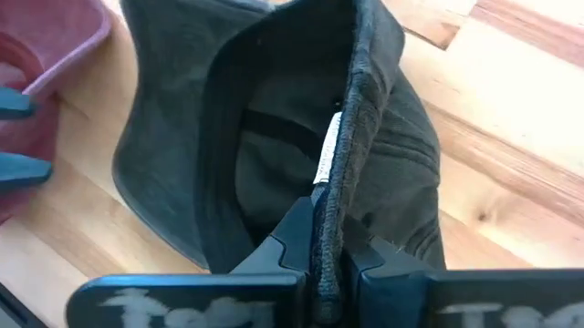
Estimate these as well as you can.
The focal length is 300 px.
Q: point x=421, y=51 vs point x=158, y=163, which is further away
A: point x=158, y=163
Q: Depth estimate for point x=242, y=16, please. (Unit: cm) No need to be exact.
A: Close to 20 cm.
Q: Work out how far point x=554, y=52 is from the camera's viewpoint. (Unit: cm) No need to be exact.
A: Looks like 17 cm.
Q: Say whether point x=504, y=56 is located less than 40 cm from the camera that shot this.
A: yes
Q: Looking at this photo, what's the depth of point x=192, y=174 (cm)? No need to be exact.
A: Maybe 22 cm.
Q: Please verify whether the lens is less than 10 cm from point x=178, y=260.
A: no
Q: What distance is there between point x=504, y=56 and point x=192, y=174 (cm)? No need to be exact.
A: Just about 22 cm.
